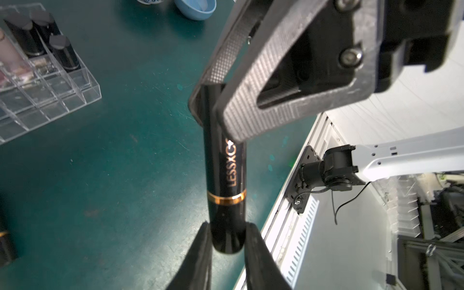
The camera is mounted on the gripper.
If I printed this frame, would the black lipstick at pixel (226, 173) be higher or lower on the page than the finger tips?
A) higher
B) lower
A) higher
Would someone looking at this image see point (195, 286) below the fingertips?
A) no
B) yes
B) yes
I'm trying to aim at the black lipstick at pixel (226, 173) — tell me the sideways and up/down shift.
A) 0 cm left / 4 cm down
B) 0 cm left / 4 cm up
B) 0 cm left / 4 cm up
